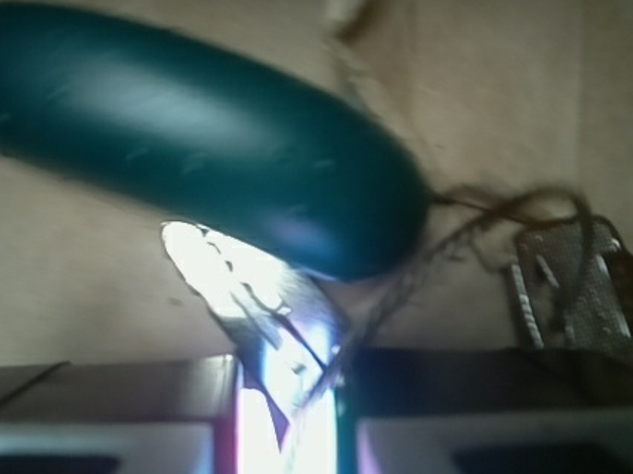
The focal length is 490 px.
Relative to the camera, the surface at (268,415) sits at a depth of 7 cm.
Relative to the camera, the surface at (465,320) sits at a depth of 8 cm.
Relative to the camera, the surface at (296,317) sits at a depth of 8 cm.
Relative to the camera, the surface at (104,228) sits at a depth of 7 cm.
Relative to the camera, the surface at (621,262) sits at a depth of 8 cm.
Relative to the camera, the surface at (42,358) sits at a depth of 7 cm.
